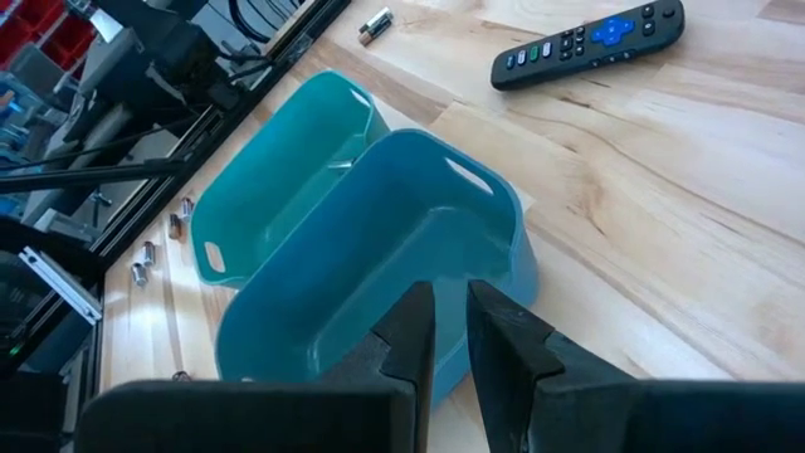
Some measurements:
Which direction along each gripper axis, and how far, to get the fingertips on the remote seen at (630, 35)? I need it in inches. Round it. Right 6 inches; up 3 inches; forward 9 inches
